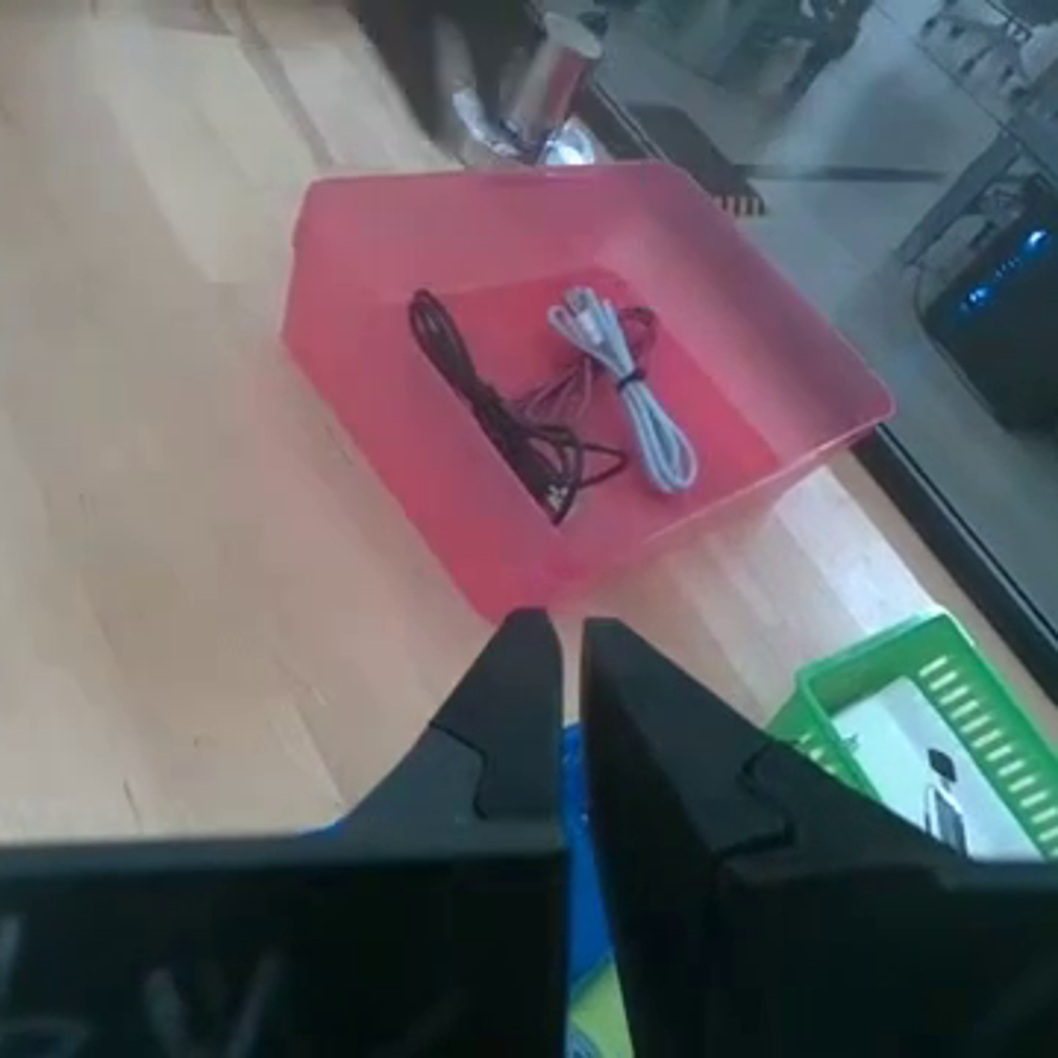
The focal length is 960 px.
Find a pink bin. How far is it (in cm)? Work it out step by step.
Pixel: (489, 236)
Endpoints: (450, 175), (696, 523)
Apparent size = √((696 - 450)² + (523 - 175)²) = 426 px
Actual size ≈ 19.5 cm
Depth = focal length · actual size / apparent size = 960 · 19.5 / 426 = 43.9 cm
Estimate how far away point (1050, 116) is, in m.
3.182
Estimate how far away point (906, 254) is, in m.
3.351
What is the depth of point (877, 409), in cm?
47.5
